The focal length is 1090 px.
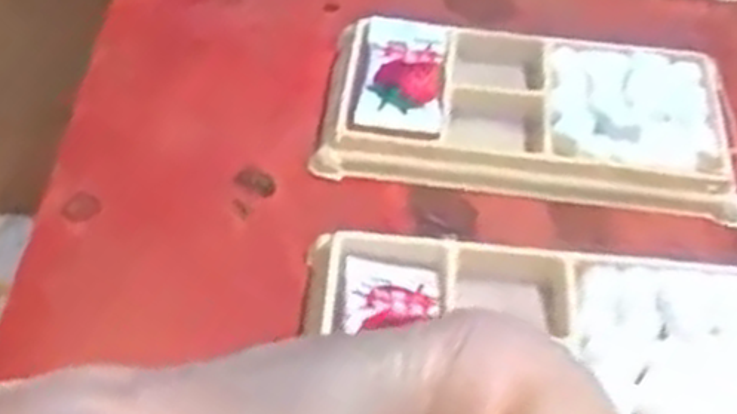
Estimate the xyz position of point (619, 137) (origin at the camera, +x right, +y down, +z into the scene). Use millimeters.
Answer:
(82, -23, 366)

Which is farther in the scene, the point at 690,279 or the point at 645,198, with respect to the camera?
the point at 645,198

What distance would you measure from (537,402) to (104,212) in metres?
0.244

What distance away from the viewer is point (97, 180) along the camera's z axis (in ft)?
1.184

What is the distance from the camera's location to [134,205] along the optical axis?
35.8 cm

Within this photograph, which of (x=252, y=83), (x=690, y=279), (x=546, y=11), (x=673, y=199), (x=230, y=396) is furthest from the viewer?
(x=546, y=11)

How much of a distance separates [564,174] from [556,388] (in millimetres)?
234

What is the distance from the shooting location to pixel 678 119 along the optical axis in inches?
14.90

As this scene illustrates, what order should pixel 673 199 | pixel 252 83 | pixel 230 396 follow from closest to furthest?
pixel 230 396 → pixel 673 199 → pixel 252 83

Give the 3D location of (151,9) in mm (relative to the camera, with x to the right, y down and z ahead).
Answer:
(-85, -78, 426)

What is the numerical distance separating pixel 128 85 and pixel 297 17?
0.247 feet

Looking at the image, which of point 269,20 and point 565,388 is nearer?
point 565,388

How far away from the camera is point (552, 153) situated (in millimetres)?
358

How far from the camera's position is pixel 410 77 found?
380 millimetres

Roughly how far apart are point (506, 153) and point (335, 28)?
97 millimetres

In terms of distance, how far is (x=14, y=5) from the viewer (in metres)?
0.678

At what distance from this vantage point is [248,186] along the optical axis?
36.5 cm

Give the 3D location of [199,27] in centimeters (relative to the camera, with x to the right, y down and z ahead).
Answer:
(-6.6, -7.0, 42.4)

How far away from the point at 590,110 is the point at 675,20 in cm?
11.4

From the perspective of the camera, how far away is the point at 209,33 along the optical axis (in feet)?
1.388

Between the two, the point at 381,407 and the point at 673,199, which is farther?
the point at 673,199

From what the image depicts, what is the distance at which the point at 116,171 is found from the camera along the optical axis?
366 mm

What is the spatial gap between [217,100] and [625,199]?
146 millimetres
